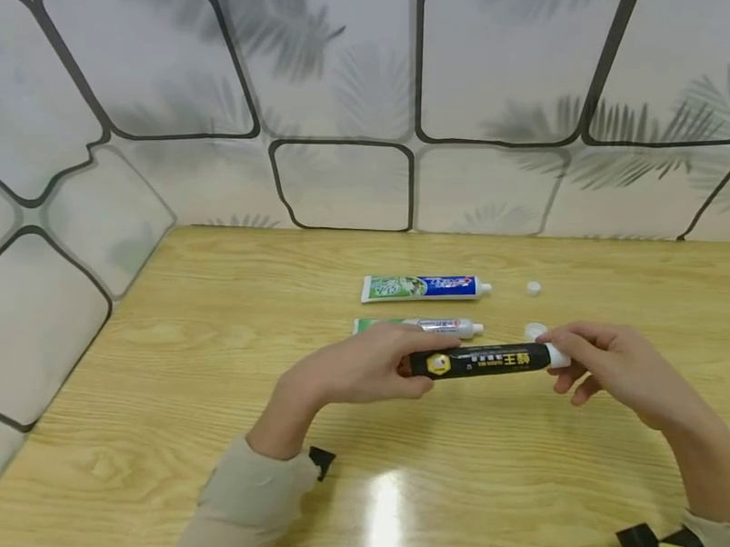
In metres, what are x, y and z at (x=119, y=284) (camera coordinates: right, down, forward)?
(-0.344, 0.017, 0.623)

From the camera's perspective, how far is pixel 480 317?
1.860 feet

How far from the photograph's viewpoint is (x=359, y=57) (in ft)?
1.500

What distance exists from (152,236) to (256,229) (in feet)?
0.508

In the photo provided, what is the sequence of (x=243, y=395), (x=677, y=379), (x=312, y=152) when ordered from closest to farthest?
1. (x=677, y=379)
2. (x=243, y=395)
3. (x=312, y=152)

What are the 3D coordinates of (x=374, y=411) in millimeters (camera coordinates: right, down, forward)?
(11, 172, 501)

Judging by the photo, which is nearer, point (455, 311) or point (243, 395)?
point (243, 395)

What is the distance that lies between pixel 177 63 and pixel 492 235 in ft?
1.627

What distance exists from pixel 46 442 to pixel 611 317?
0.679 meters

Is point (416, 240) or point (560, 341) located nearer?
point (560, 341)

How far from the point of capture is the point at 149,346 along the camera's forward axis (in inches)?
22.67

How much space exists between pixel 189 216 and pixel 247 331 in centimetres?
26.2

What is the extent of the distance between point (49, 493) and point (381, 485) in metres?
0.335

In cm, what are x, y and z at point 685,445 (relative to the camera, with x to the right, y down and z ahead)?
(24.2, 14.4, 33.0)

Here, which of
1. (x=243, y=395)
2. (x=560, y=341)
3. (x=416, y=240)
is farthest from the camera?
(x=416, y=240)

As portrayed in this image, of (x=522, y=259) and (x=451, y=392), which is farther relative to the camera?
(x=522, y=259)

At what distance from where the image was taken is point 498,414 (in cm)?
48.4

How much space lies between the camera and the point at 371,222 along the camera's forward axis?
67.0 cm

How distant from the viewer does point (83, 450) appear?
487 mm

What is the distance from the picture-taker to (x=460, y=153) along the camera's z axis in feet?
1.792

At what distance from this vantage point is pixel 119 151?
57.8cm

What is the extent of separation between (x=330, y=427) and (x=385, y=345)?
18.0cm

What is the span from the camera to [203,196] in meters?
0.662
